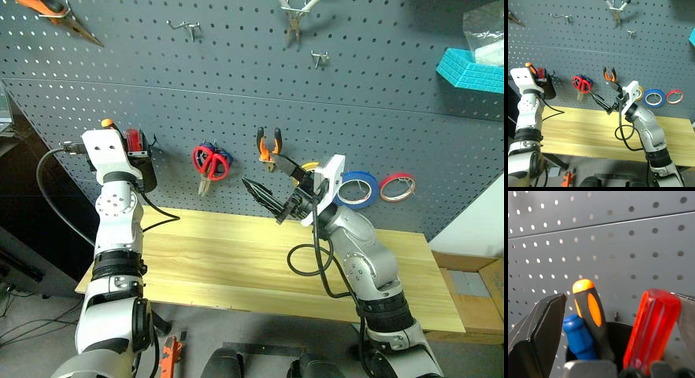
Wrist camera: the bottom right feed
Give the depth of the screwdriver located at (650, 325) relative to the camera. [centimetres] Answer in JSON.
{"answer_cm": 9.3}
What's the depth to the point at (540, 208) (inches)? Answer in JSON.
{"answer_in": 8.4}
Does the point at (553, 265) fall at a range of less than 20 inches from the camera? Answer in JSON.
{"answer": true}
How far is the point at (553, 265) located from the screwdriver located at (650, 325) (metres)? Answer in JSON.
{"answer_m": 0.175}
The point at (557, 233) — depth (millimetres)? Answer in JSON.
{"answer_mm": 211}
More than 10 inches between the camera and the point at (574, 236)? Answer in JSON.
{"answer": false}
